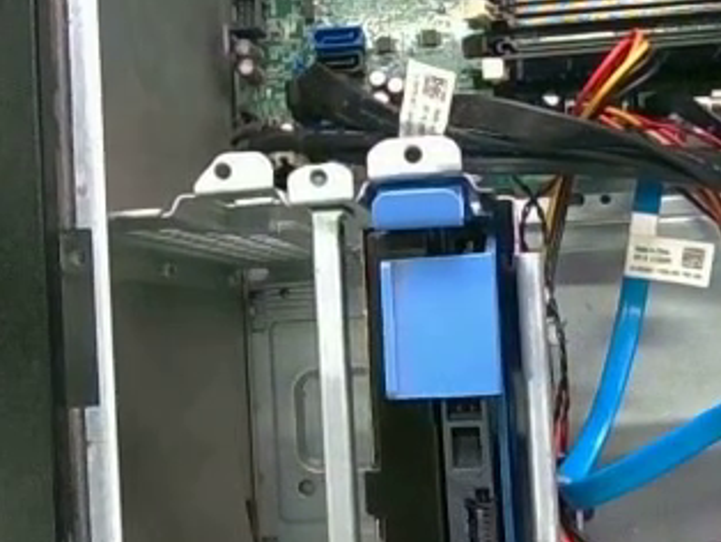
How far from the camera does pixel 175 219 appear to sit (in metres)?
0.183

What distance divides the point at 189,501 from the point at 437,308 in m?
0.122

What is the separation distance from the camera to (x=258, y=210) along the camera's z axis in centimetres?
18.6

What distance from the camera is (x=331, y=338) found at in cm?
17.1

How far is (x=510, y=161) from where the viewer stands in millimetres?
240

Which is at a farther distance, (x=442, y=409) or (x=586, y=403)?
(x=586, y=403)

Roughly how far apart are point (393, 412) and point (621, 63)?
12.6 centimetres

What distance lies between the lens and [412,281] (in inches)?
6.59

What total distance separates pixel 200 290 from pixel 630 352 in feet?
0.427

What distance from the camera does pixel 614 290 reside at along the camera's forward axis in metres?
0.311

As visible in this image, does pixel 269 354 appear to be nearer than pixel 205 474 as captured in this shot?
No

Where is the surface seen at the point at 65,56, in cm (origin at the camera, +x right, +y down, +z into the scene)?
(-5.2, -3.8, 16.9)

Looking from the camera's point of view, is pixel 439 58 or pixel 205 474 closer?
pixel 205 474

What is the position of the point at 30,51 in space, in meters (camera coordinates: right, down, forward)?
(-0.057, -0.038, 0.165)

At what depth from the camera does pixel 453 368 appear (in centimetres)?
16.6

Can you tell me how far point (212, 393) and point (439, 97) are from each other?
4.66 inches

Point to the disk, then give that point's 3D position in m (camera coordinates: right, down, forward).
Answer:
[437, 315], at (0.014, 0.008, 0.166)

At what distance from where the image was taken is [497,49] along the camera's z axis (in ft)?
0.962
